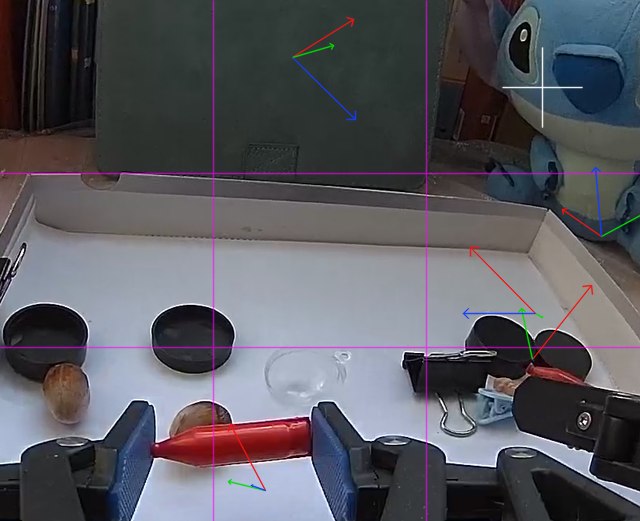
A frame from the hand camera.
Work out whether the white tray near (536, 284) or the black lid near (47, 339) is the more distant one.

white tray

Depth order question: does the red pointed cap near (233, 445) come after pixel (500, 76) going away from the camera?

no

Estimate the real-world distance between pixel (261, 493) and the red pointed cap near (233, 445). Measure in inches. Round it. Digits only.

2

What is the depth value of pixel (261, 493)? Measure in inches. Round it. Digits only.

7

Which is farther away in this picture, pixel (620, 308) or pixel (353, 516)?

pixel (620, 308)

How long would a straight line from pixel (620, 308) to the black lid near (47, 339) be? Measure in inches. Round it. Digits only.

11

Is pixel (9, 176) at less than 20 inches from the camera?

yes

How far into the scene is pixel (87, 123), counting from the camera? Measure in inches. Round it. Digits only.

15

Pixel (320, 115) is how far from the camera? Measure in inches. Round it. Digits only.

14

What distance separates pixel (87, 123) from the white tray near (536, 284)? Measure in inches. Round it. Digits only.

12

